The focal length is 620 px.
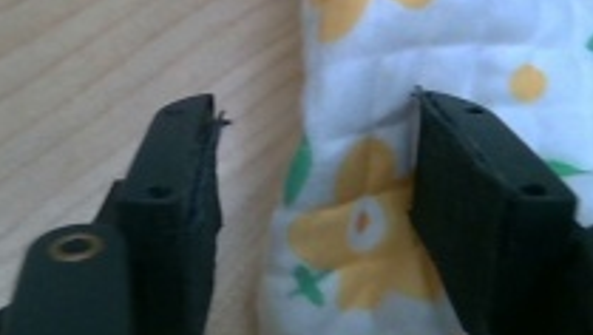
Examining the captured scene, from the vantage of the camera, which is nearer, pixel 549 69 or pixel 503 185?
pixel 503 185

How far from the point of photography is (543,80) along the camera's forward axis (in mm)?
96

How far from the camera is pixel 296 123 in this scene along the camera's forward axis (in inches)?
5.76

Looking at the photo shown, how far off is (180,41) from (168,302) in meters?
0.086

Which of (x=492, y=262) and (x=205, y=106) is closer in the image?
(x=492, y=262)

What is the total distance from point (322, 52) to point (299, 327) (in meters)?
0.046

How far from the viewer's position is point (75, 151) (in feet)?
0.429

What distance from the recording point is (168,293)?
0.076 m

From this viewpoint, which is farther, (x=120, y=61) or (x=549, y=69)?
(x=120, y=61)

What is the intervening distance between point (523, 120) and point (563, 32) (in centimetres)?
3.0

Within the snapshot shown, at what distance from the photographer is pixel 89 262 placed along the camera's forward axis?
0.217ft

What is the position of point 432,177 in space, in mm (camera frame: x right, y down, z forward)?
(19, 1, 88)

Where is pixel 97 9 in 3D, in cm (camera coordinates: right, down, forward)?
(-4.8, -3.8, 14.4)

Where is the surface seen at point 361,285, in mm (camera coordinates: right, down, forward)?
(10, 18, 98)

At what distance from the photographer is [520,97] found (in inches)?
3.74

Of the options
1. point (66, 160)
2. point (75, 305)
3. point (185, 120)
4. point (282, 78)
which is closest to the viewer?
point (75, 305)

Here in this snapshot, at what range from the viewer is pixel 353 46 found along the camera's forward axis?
0.090 metres

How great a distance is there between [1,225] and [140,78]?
44 millimetres

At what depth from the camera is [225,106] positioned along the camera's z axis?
0.144 metres

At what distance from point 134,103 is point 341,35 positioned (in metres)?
0.065

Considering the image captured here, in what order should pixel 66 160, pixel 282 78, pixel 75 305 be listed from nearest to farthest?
pixel 75 305 → pixel 66 160 → pixel 282 78

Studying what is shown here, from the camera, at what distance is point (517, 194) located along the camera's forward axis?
0.069 m

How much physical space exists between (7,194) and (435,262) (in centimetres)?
8.7
